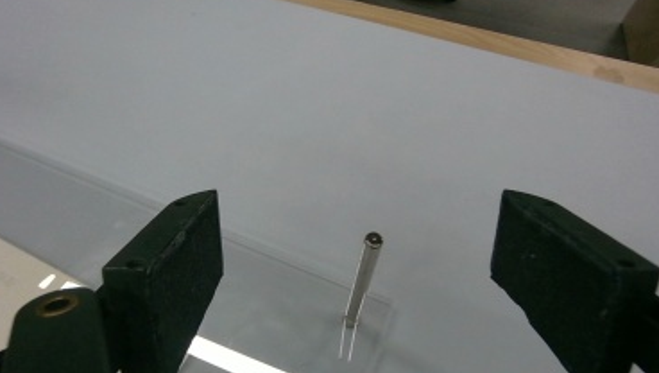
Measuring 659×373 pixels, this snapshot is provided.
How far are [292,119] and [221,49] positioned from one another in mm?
100

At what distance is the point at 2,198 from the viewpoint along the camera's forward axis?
0.679ft

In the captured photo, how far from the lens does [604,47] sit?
139.9cm

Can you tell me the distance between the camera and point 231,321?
0.171 meters

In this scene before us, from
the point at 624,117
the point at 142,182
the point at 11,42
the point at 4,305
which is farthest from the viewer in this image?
the point at 11,42

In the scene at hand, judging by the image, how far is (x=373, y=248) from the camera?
0.442 feet

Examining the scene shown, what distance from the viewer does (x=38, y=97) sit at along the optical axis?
260 mm

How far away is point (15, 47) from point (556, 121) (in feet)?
1.326

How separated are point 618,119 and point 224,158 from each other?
268 millimetres

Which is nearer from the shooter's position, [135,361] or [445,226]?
[135,361]

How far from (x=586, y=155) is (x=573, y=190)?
0.118 feet

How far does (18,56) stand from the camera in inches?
11.42

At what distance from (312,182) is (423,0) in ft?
5.218

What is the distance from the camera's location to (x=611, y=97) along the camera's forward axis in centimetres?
28.5

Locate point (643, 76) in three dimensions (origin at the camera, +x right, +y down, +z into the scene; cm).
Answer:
(27.1, -9.5, 33.6)

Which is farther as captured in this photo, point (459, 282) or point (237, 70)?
point (237, 70)

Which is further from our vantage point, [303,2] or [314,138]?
[303,2]

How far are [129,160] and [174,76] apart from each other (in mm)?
84

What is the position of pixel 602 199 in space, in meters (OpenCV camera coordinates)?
(0.157, 0.008, 0.224)

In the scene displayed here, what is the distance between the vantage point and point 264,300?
0.178 metres

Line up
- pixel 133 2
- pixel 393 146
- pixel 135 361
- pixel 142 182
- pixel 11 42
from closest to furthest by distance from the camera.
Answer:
pixel 135 361, pixel 142 182, pixel 393 146, pixel 11 42, pixel 133 2

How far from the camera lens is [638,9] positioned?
138.7 cm

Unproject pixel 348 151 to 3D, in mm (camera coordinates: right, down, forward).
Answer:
(12, -21, 240)
